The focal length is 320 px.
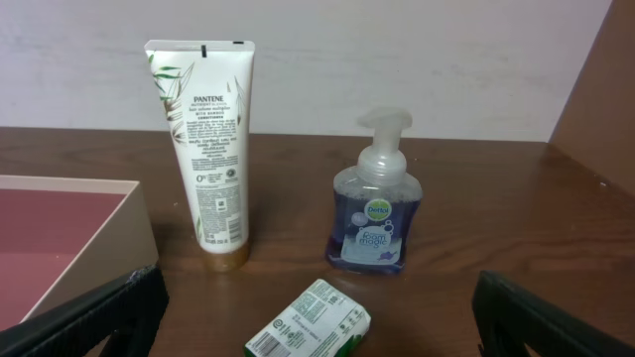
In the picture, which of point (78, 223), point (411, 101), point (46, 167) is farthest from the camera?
point (411, 101)

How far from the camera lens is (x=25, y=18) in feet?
1.58

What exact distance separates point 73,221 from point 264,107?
354mm

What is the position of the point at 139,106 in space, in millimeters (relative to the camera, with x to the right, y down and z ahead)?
(-308, -124, 563)

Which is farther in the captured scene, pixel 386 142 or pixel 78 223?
pixel 78 223

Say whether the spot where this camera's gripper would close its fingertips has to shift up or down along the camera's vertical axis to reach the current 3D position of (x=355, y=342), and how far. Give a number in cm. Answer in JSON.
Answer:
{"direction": "down", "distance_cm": 9.2}

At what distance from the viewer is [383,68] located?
0.56 m

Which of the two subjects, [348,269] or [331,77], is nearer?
[348,269]

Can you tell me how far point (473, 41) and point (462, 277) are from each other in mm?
413

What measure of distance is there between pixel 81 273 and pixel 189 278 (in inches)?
4.41

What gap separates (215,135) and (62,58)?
0.45m

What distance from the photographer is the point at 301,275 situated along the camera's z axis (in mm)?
319

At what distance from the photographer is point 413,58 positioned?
550 mm

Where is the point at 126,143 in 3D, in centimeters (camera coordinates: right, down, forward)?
(-31.8, -5.7, 54.1)

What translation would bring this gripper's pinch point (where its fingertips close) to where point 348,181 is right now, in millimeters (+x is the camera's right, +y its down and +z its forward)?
(30, -30, 189)

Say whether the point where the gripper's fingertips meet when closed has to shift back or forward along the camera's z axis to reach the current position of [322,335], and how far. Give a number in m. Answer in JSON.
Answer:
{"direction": "forward", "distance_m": 0.140}

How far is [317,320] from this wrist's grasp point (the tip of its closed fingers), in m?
0.17

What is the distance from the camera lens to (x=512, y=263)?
352 mm

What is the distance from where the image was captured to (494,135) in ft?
2.10

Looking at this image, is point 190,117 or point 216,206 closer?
point 190,117

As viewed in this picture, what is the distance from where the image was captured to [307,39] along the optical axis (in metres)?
0.52

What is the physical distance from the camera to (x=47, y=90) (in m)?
0.54

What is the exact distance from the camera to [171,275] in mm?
309

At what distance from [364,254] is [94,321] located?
262 mm

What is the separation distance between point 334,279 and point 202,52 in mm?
233

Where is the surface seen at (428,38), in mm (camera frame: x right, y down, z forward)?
(189, -232, 534)

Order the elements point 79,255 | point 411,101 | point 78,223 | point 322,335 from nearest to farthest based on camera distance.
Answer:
point 79,255 → point 322,335 → point 78,223 → point 411,101
